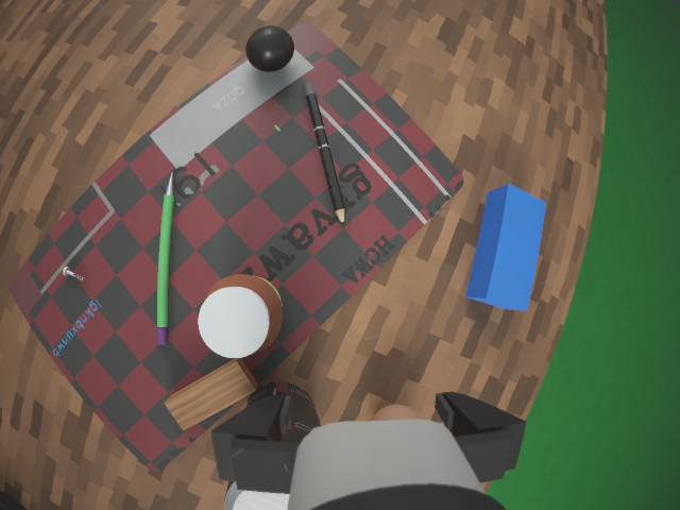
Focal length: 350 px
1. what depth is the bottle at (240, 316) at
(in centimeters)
14.0 cm
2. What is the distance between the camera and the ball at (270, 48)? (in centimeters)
23.1 cm
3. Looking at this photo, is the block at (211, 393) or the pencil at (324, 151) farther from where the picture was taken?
the pencil
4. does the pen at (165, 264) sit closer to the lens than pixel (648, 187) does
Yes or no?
yes
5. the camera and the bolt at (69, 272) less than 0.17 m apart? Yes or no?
no
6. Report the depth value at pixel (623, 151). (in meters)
1.297 m
